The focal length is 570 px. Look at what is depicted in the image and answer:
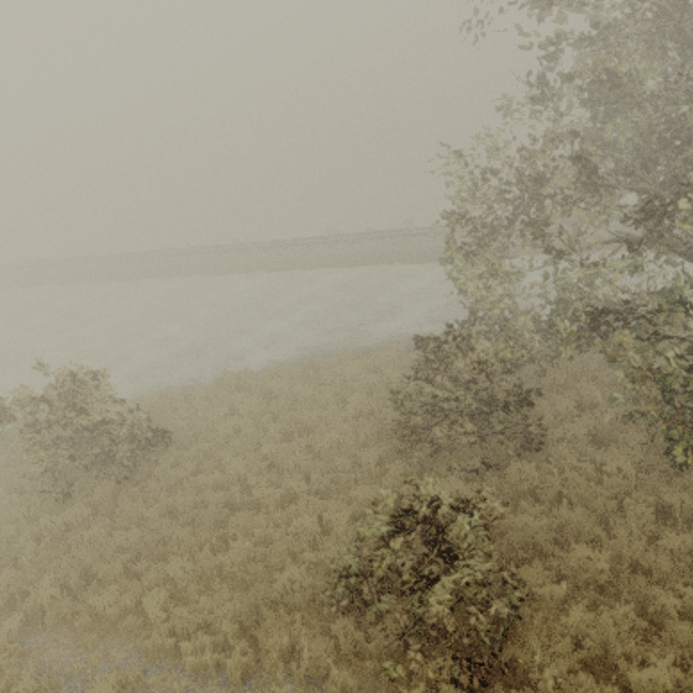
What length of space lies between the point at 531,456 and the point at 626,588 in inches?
149

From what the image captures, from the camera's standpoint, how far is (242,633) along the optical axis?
31.7ft

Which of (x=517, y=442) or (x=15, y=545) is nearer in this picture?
(x=15, y=545)

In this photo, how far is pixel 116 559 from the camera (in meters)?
10.7

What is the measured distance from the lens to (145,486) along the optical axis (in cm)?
1357

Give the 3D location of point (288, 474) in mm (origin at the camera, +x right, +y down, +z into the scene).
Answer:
(-1403, 2878, 13187)

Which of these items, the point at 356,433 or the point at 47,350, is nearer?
the point at 356,433

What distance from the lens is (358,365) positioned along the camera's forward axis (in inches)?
727

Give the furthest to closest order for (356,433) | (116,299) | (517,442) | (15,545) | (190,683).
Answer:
(116,299)
(356,433)
(517,442)
(15,545)
(190,683)

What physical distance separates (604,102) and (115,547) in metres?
13.7

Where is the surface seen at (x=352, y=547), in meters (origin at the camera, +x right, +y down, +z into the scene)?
(0.03, 3.15, 9.38)

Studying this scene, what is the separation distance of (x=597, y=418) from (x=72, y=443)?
12.3 m

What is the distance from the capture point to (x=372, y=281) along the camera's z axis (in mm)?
28729

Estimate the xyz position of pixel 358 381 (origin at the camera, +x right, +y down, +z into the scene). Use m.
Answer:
(0.24, 1.01, 17.71)

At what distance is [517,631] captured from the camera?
948cm

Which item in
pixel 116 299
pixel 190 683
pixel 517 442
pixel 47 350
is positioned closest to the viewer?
pixel 190 683

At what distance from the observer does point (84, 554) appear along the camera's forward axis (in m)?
10.9

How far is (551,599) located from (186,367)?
48.3 feet

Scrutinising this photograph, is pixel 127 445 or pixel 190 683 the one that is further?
pixel 127 445

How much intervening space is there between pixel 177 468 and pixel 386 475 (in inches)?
197

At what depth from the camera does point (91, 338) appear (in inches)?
1017
